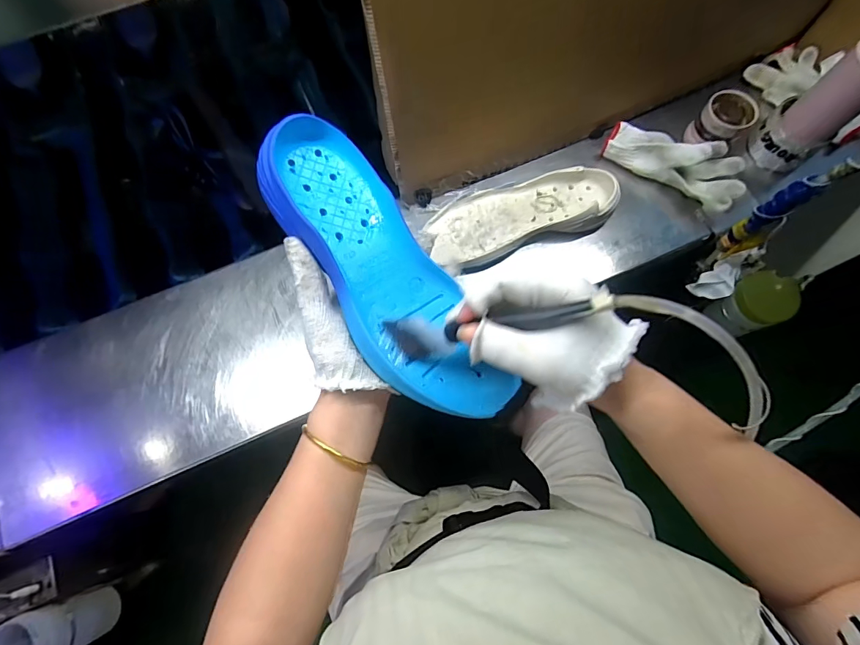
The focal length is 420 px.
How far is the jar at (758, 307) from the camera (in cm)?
63.1
